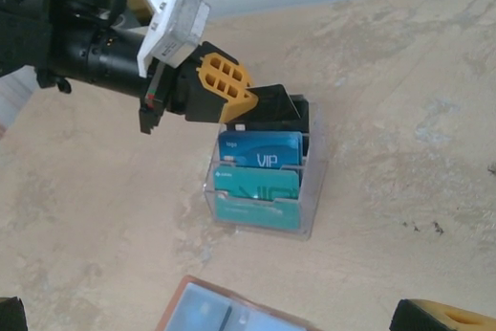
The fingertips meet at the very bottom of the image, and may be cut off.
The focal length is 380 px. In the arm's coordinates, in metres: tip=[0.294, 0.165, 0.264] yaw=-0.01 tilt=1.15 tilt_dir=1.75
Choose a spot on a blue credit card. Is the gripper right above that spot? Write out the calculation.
Blue credit card: pixel (261, 149)
Spot straight below the gripper: below the image
Error right in the image ≈ -0.026 m
Error up in the image ≈ 0.219 m
Image right, in the arm's axes = (cos(yaw), sin(yaw)) = (cos(-0.01), sin(-0.01)) = (1.000, -0.010)
Image up, in the arm's axes = (-sin(yaw), cos(yaw)) = (0.010, 1.000)
Move = error right * image right + error up * image up = -0.026 * (1.000, -0.010) + 0.219 * (0.010, 1.000) = (-0.024, 0.219) m
Target = tip + move = (0.294, 0.165) + (-0.024, 0.219) = (0.270, 0.384) m
Length of the move = sqrt((-0.024)^2 + 0.219^2) = 0.220 m
Lined up (within 0.02 m)? 0.220 >= 0.02, so no
